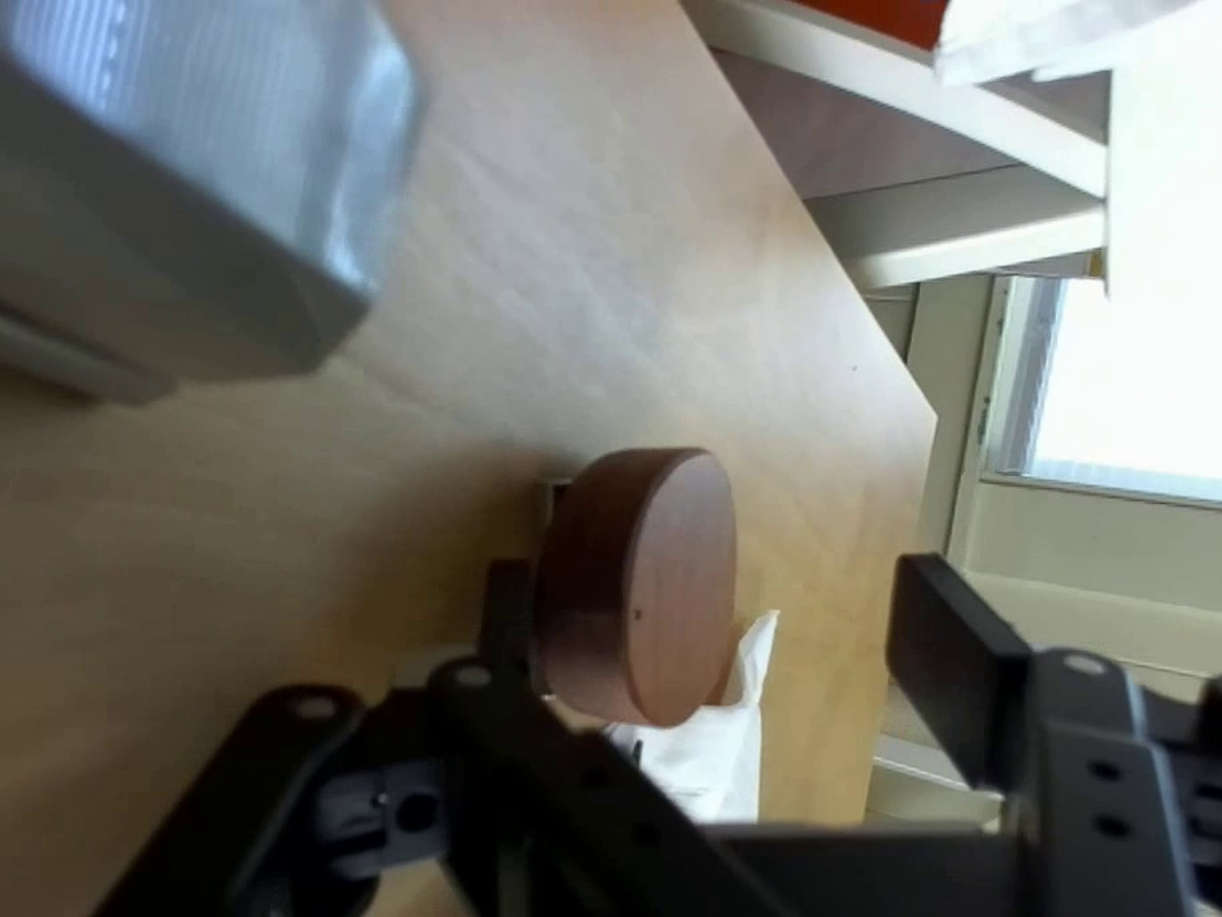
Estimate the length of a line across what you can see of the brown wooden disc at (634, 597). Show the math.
Physical span ~ 4.7 cm
Edges: (630, 721), (639, 450)
Span in the image = sqrt((639 - 630)**2 + (721 - 450)**2) = 271 px
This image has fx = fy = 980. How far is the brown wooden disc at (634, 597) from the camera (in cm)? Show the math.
Distance from the camera = focal length * physical span / span in the image = 980 * 4.7 / 271 = 17.0 cm
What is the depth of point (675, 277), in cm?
22.6
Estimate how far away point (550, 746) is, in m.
0.10
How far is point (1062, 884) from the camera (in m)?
0.08
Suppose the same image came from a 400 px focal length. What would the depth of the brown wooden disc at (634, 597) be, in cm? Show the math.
Distance from the camera = focal length * physical span / span in the image = 400 * 4.7 / 271 = 6.9 cm
